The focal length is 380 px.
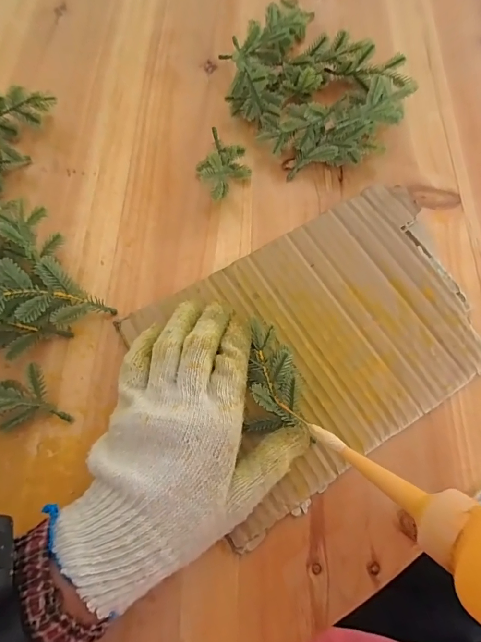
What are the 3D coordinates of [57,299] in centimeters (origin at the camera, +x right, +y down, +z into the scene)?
(-12.6, -1.5, 26.4)

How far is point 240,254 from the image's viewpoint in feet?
1.03

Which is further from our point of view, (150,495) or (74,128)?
(74,128)

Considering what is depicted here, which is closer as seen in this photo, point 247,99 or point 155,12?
point 247,99

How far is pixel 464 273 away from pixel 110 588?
32.3cm

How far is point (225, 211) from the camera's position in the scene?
1.079ft

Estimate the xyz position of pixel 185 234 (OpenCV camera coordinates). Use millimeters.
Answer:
(-47, -72, 322)

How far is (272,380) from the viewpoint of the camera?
26.1 centimetres

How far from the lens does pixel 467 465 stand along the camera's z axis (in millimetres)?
257

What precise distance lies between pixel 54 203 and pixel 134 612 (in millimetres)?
302

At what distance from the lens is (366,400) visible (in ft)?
0.87

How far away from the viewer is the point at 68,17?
42.0cm

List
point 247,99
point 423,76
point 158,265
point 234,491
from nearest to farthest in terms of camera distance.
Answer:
point 234,491
point 158,265
point 247,99
point 423,76

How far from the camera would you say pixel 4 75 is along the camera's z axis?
375 mm

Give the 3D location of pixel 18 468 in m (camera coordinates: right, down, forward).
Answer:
(-0.144, 0.095, 0.249)

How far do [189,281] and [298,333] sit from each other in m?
0.10

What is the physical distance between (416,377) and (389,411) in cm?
3.4

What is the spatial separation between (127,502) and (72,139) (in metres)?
0.32

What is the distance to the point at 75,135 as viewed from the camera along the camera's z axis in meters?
0.36

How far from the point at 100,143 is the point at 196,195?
10.7 centimetres

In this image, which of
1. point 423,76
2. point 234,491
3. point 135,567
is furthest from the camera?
point 423,76

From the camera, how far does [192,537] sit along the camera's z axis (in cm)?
19.9

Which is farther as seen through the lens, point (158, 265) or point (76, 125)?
point (76, 125)
